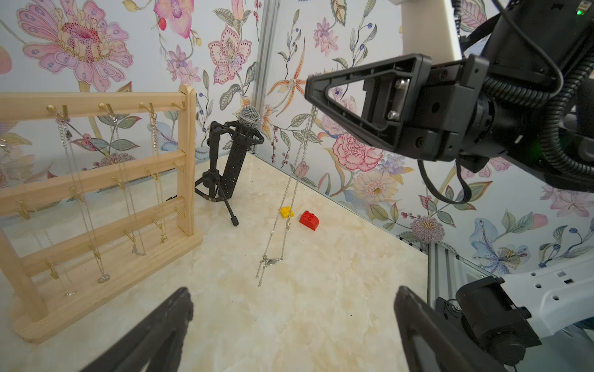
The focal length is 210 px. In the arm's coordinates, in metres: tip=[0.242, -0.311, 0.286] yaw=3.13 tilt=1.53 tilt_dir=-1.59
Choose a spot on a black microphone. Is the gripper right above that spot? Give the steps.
Black microphone: pixel (246, 128)
Where the gripper would land: below the image
Offset right in the image ≈ -0.098 m
Offset up in the image ≈ 0.417 m
Image right, in the arm's axes = (cos(yaw), sin(yaw)) = (cos(3.13), sin(3.13)) = (-1.000, 0.012)
Image up, in the arm's axes = (-sin(yaw), cos(yaw)) = (-0.012, -1.000)
Move = offset right × image right + offset up × image up = -0.098 × (-1.000, 0.012) + 0.417 × (-0.012, -1.000) = (0.093, -0.418) m
Goal = tip + move = (0.242, -0.311) + (0.093, -0.418) = (0.335, -0.729) m
Length of the move = √(0.093² + (-0.418)²) = 0.428 m
Lined up (within 0.02 m)? 0.428 ≥ 0.02, so no
